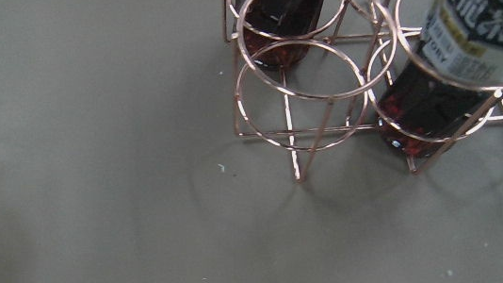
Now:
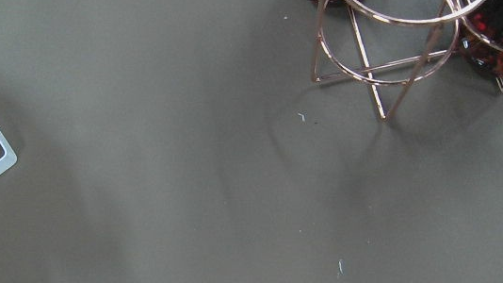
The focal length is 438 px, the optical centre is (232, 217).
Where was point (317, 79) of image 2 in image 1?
[240, 134]
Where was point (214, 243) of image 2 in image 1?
[116, 281]
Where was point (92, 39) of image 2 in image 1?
[32, 63]
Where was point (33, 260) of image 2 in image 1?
out of view
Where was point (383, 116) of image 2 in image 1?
[298, 178]
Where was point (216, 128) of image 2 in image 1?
[138, 167]
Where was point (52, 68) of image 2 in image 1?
out of view
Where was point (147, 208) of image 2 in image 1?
[55, 237]
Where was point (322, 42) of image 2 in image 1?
[239, 102]
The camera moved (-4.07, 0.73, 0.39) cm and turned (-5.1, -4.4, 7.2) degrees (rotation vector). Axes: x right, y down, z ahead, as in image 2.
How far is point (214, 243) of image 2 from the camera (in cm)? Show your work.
Match in image 1: (116, 281)
Lens distortion: small
Corrected for the turn = (116, 281) rotated by (5.1, 4.4, -7.2) degrees = (158, 252)
Parallax in x = 158 - 214 = -56 px
Pixels from centre = 158 - 232 = -74 px
Depth = (focal length × move right - pixels from centre × move ahead) / parallax = (438 × (-4.07) - (-74) × 0.39) / (-56) = (-1782.66 - (-28.86)) / (-56) = -1753.8 / (-56) = 31.3 cm
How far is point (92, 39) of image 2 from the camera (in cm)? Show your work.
Match in image 1: (32, 63)
Lens distortion: small
Corrected for the turn = (32, 63) rotated by (5.1, 4.4, -7.2) degrees = (46, 48)
Parallax in x = 46 - 92 = -46 px
Pixels from centre = 46 - 232 = -186 px
Depth = (focal length × move right - pixels from centre × move ahead) / parallax = (438 × (-4.07) - (-186) × 0.39) / (-46) = (-1782.66 - (-72.54)) / (-46) = -1710.12 / (-46) = 37.2 cm
